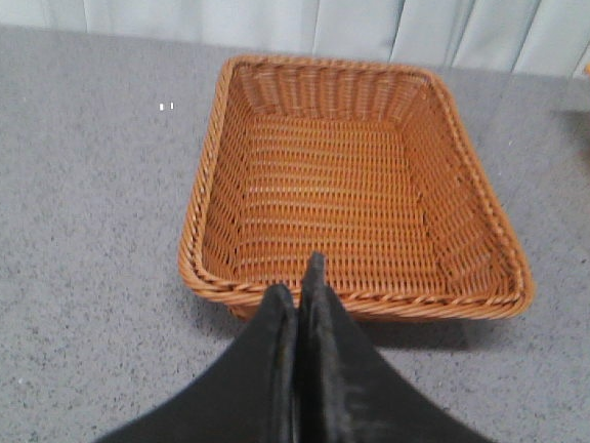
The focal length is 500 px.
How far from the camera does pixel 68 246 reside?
16.53 inches

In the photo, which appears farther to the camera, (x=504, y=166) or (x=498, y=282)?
(x=504, y=166)

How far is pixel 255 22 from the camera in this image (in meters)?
0.69

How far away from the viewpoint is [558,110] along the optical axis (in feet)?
2.19

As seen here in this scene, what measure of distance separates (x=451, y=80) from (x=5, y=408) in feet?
2.09

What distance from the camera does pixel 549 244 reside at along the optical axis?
471mm

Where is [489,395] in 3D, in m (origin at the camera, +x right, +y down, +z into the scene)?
(0.136, 0.121, 0.355)

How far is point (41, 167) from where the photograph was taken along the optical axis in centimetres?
48.8

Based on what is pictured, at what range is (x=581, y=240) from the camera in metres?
0.48

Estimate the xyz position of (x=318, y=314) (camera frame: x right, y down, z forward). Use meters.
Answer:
(0.005, 0.018, 0.101)

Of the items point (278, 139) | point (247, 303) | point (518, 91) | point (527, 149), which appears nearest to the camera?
point (247, 303)

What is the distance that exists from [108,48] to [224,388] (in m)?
0.70

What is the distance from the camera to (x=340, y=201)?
469 mm

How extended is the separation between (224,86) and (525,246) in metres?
0.33

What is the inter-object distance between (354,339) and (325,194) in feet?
1.27

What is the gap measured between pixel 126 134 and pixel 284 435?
1.688ft

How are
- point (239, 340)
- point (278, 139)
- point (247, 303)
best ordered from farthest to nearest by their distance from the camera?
point (278, 139) → point (247, 303) → point (239, 340)

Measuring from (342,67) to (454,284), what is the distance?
0.28m

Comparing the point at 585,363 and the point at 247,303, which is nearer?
the point at 247,303

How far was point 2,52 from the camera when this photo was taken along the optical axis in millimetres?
644

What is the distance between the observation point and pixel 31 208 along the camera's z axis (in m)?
0.45

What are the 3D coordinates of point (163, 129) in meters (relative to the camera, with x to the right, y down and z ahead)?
(-0.144, -0.100, 0.552)

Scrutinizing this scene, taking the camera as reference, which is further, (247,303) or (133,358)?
(133,358)
